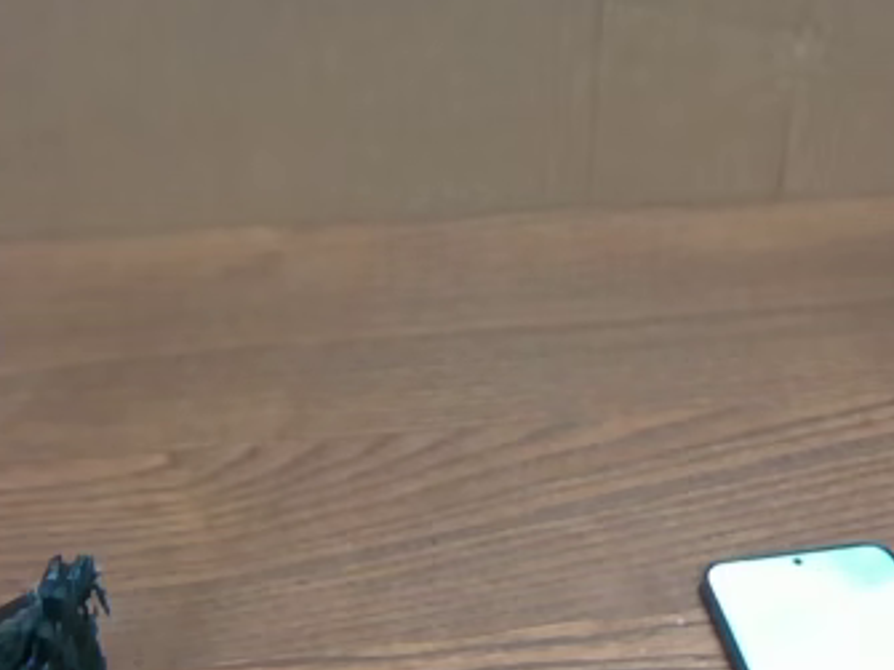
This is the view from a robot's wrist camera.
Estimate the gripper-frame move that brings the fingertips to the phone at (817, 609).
106 mm to the right; 154 mm down; 161 mm forward
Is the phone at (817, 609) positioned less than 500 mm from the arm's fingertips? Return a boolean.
True
